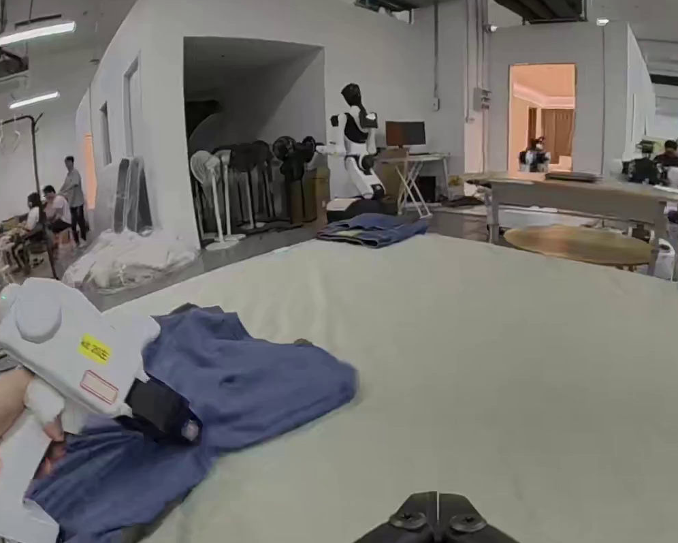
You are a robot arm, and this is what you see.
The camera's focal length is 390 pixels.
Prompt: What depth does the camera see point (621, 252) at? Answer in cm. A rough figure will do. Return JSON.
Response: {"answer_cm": 138}

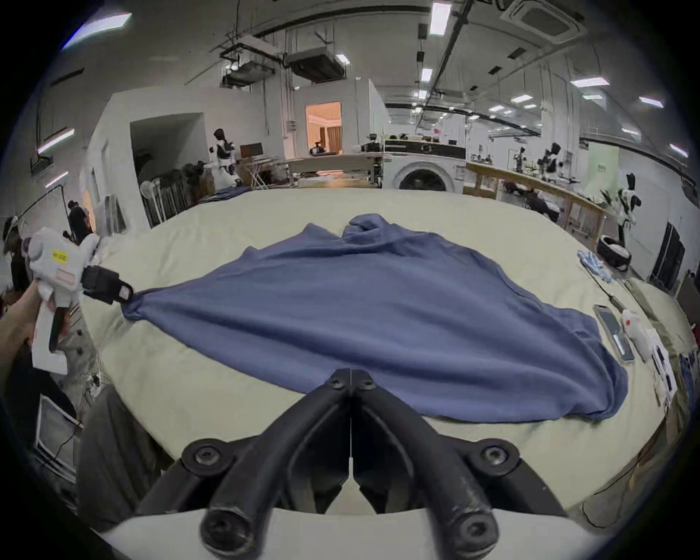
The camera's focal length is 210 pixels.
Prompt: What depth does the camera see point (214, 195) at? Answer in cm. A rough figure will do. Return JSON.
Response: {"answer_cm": 99}

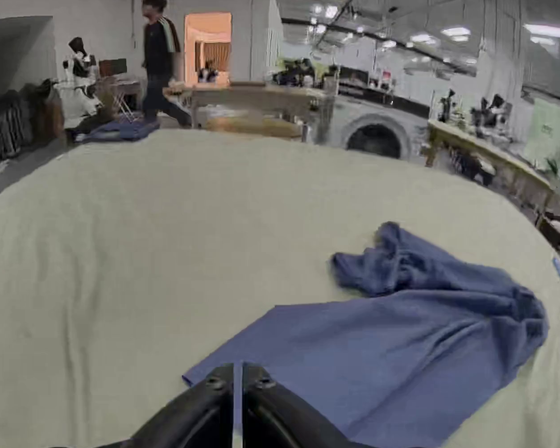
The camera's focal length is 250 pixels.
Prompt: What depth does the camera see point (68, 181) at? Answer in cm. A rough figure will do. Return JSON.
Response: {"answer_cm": 48}

